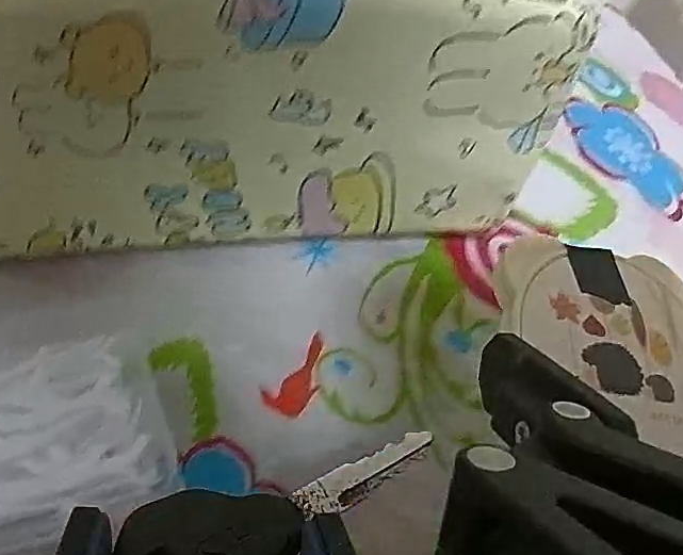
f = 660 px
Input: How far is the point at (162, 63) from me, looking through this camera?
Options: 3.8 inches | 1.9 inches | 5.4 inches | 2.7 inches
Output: 5.4 inches
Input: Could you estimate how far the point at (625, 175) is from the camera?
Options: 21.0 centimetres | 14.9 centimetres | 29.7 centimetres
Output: 29.7 centimetres
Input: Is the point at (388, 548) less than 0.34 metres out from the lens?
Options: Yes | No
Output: Yes
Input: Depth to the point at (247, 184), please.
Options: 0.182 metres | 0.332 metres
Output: 0.182 metres
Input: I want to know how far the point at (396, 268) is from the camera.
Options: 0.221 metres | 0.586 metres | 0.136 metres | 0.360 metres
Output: 0.221 metres
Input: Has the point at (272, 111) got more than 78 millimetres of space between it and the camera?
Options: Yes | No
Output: Yes
